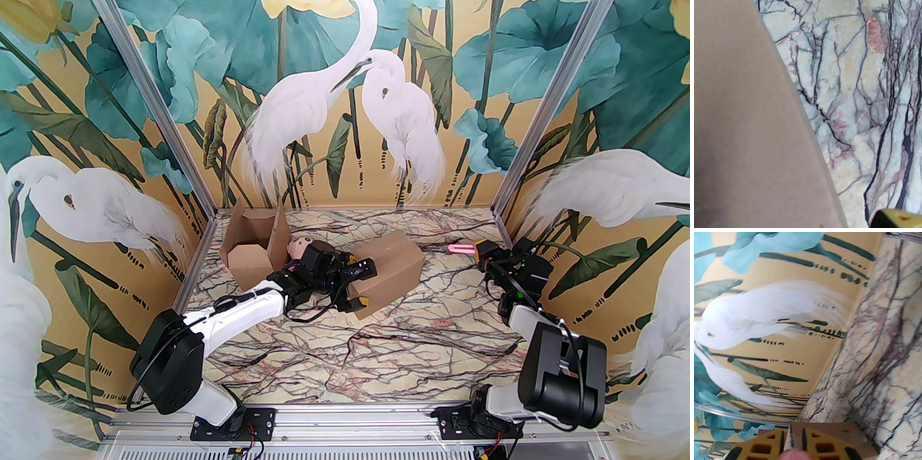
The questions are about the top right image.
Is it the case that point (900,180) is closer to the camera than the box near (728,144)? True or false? False.
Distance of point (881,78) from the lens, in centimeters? 28.5 centimeters or so.
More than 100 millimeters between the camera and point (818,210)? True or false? False.
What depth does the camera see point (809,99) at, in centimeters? It's 28.6 centimeters away.
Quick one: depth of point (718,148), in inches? I'd estimate 3.6 inches.
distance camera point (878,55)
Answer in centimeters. I'd estimate 29.8 centimeters.
